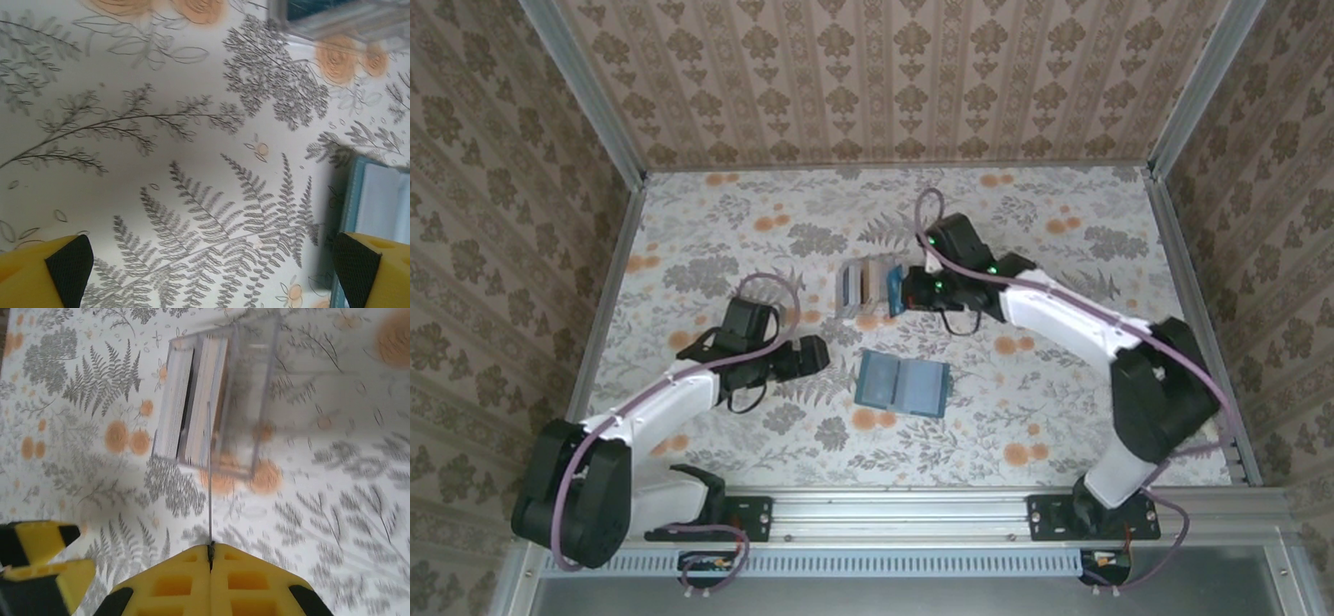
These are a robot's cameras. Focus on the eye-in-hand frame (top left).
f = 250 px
Distance from the claw tips to the teal wallet @ [381, 205] is estimated at 15.6 cm.
